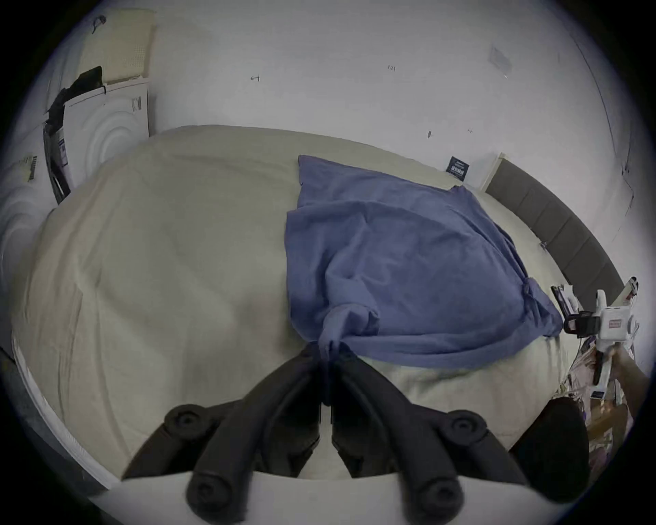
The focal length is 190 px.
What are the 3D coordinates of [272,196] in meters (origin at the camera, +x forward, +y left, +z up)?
(0.279, 0.085, 0.102)

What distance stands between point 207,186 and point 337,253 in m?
0.251

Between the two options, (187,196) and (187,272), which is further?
(187,196)

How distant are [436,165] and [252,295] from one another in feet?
4.263

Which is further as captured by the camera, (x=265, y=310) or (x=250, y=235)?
(x=250, y=235)

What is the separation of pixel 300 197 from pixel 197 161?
29.7 cm

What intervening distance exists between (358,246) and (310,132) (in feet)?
2.985

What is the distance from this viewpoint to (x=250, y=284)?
0.548 feet

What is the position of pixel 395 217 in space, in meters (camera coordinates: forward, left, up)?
(0.277, -0.102, 0.069)

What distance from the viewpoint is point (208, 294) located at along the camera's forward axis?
150 mm

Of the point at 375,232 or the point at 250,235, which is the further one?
the point at 375,232

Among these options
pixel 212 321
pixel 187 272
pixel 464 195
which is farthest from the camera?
pixel 464 195

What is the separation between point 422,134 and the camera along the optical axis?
86.5 centimetres

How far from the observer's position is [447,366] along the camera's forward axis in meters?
0.158

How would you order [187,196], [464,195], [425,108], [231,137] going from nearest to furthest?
[187,196], [464,195], [231,137], [425,108]

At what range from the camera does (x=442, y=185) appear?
63.7cm

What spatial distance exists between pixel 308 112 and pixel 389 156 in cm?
46.0

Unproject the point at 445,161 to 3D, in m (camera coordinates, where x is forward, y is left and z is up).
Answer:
(0.980, -0.744, 0.647)

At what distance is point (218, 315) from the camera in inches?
5.55

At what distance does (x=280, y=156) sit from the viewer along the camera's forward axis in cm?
43.3

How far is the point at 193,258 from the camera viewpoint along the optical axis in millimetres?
170

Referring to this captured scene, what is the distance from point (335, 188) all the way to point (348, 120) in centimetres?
78.5

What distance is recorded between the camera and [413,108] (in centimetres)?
75.8
